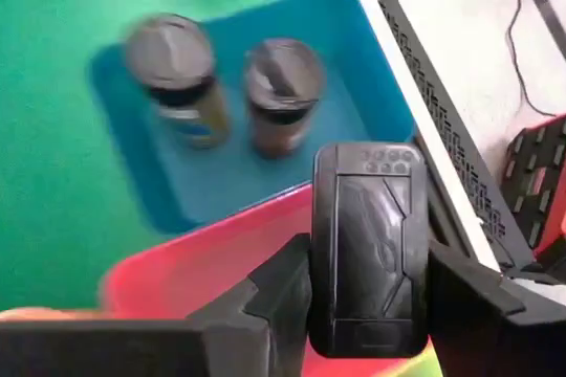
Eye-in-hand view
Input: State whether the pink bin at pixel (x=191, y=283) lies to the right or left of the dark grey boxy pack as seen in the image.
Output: left
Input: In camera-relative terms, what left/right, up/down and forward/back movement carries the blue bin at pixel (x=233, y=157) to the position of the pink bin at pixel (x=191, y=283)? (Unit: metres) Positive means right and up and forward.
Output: (-0.025, -0.097, -0.023)
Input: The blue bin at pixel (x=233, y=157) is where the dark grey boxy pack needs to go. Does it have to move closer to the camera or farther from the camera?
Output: farther
